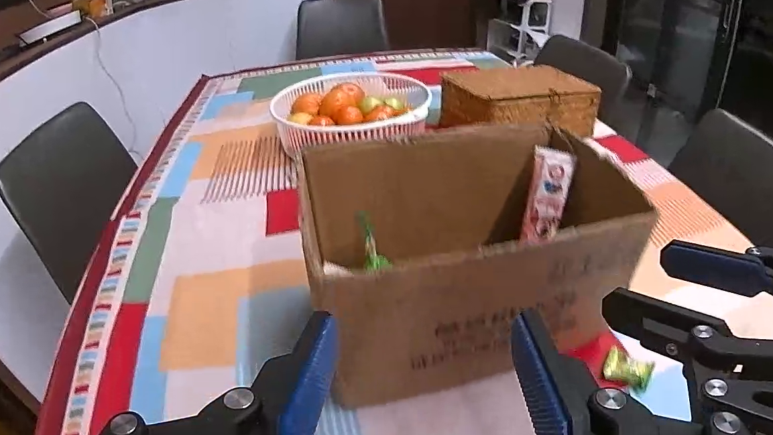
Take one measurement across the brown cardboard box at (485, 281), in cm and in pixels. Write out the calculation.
Real span: about 19.7 cm
Edge pixels: (465, 127), (498, 371)
Span in pixels = sqrt((498 - 465)^2 + (371 - 127)^2) = 246 px
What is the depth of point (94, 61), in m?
1.03
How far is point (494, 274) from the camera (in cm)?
22.5
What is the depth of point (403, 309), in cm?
22.3
